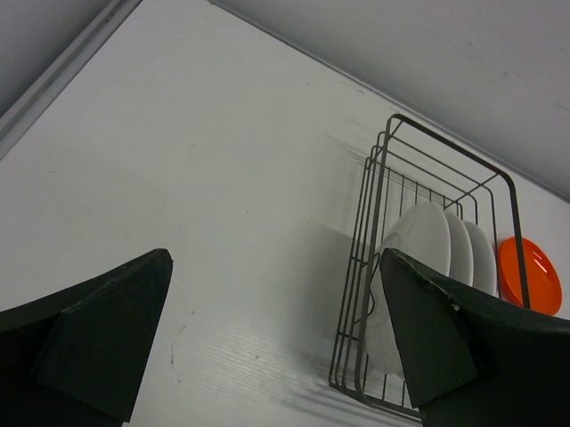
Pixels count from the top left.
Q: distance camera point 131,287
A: 11.2 centimeters
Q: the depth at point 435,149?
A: 68.3 centimeters
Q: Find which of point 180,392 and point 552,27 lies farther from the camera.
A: point 552,27
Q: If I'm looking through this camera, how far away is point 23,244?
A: 35.3 centimeters
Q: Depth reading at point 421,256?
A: 33.9 centimeters
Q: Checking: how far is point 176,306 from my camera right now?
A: 38.6 centimeters
